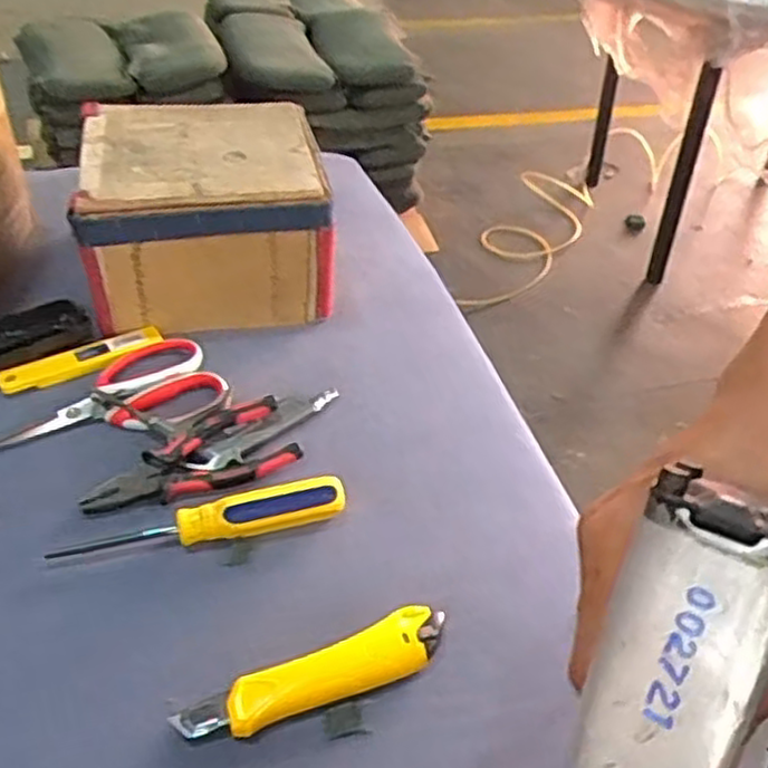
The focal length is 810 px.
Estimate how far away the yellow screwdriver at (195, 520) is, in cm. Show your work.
Edges: (46, 557), (345, 494)
Real size across the view: about 20.6 cm
Size in pixels = sqrt((345 - 46)^2 + (557 - 494)^2) = 306 px
Depth = focal length * real size / size in pixels = 810 * 20.6 / 306 = 54.5 cm
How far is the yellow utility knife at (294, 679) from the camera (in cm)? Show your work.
Edges: (180, 736), (446, 621)
Real size across the view: about 16.7 cm
Size in pixels = sqrt((446 - 180)^2 + (736 - 621)^2) = 290 px
Depth = focal length * real size / size in pixels = 810 * 16.7 / 290 = 46.6 cm
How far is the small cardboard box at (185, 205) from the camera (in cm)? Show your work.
Edges: (68, 218), (332, 218)
Real size across the view: about 25.2 cm
Size in pixels = 332 - 68 = 264 px
Depth = focal length * real size / size in pixels = 810 * 25.2 / 264 = 77.3 cm
